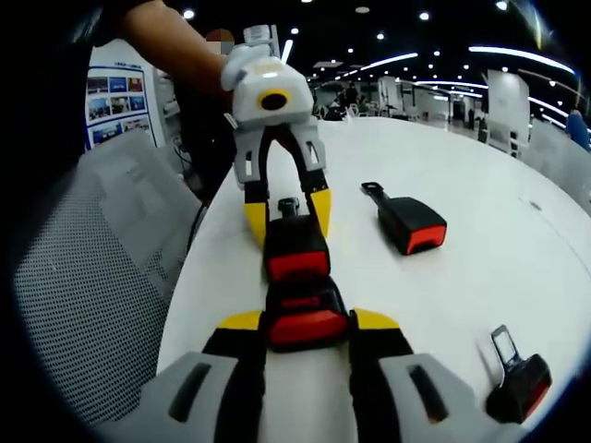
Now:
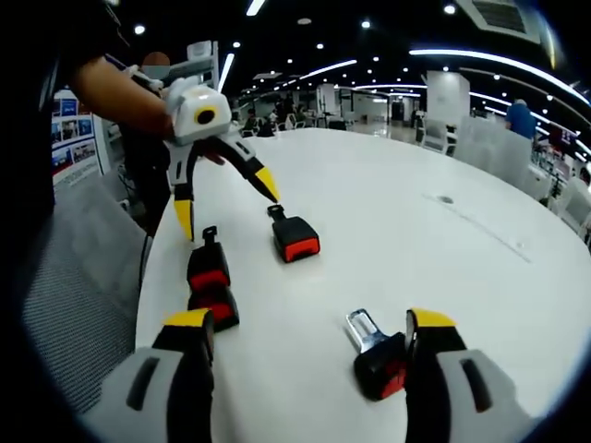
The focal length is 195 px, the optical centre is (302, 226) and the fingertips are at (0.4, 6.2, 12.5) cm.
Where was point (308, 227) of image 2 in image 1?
[431, 211]
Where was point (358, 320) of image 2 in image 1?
[501, 340]
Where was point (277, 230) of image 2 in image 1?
[395, 212]
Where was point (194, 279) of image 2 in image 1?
[275, 260]
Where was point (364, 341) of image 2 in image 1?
[505, 367]
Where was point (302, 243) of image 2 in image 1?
[428, 230]
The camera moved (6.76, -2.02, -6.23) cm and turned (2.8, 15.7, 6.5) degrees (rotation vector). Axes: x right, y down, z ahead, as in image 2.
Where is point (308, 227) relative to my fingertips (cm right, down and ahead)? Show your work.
Same point in image 1: (431, 211)
Lens distortion: too large to triangulate
Estimated depth ≈ 25.4 cm
Right of the camera = (x − centre x) × depth ÷ focal length = (308 − 302) × 25.4 ÷ 195 = 0.8 cm
Down from the camera = (y − centre y) × depth ÷ focal length = (227 − 226) × 25.4 ÷ 195 = 0.1 cm
From the fingertips = (right, down, depth) − fingertips = (0.8, 0.1, 25.4) − (0.4, 6.2, 12.5) = (0.4, -6.1, 12.9) cm
Between the fingers? no
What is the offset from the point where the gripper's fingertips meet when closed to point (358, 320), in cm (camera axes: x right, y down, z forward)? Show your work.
Same point in image 1: (501, 340)
Lens distortion: too large to triangulate
Estimated depth ≈ 15.9 cm
Right of the camera ≈ 5.1 cm
Down from the camera ≈ 8.6 cm
From the fingertips = (right, down, depth) − fingertips = (5.1, 8.6, 15.9) − (0.4, 6.2, 12.5) = (4.7, 2.4, 3.4) cm
Between the fingers? no
